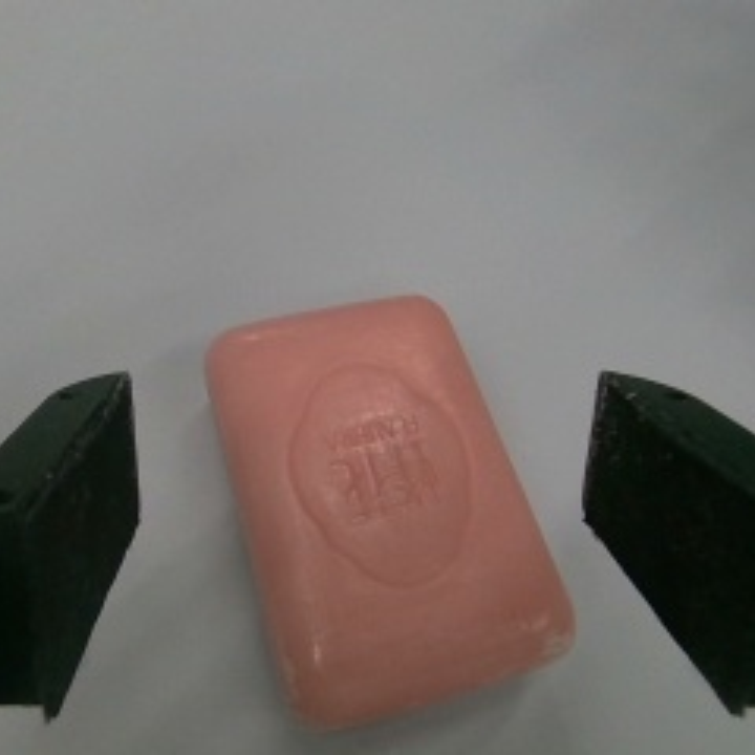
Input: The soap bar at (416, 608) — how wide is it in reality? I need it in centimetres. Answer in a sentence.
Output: Edge to edge, the soap bar at (416, 608) spans 4.8 cm.
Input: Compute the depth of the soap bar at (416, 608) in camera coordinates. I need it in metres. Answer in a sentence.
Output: The distance from the camera to the soap bar at (416, 608) is 0.113 m.
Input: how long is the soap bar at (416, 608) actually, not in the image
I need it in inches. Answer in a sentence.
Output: Physically, the soap bar at (416, 608) is about 2.9 in in length.
